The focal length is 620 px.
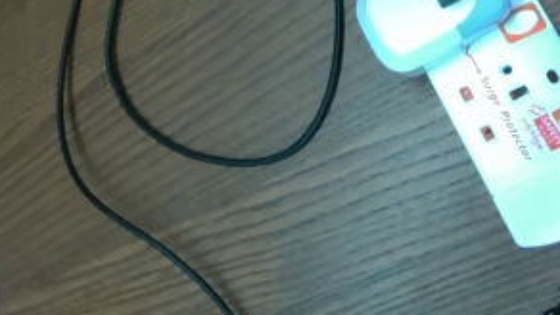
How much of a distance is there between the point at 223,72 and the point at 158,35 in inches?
2.25

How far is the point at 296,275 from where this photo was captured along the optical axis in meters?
0.384

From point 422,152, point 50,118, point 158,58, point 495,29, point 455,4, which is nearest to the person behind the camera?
point 455,4

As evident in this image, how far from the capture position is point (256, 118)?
39.3cm

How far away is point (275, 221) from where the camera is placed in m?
0.389

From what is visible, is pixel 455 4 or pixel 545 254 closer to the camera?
pixel 455 4

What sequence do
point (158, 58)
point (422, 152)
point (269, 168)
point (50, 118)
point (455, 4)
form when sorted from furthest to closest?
point (50, 118), point (158, 58), point (269, 168), point (422, 152), point (455, 4)

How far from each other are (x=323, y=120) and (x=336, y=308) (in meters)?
0.110

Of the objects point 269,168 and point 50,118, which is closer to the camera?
point 269,168

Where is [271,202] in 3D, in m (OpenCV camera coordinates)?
(-0.006, 0.027, 0.390)

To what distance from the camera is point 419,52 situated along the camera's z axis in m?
0.302

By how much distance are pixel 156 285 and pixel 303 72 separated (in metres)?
0.172

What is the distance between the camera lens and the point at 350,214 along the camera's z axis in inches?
14.64

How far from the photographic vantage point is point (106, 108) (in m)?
0.434

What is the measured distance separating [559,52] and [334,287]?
0.178 m

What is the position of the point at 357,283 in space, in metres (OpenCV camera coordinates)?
(0.044, 0.072, 0.370)

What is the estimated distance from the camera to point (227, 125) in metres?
0.400

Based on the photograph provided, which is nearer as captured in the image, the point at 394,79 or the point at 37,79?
the point at 394,79

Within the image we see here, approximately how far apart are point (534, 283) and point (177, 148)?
0.225 metres

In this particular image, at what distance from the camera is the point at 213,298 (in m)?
0.396

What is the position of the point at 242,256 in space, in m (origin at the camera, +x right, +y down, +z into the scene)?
(-0.024, 0.061, 0.397)

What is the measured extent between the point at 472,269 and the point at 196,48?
0.707 feet

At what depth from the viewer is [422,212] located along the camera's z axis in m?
0.357
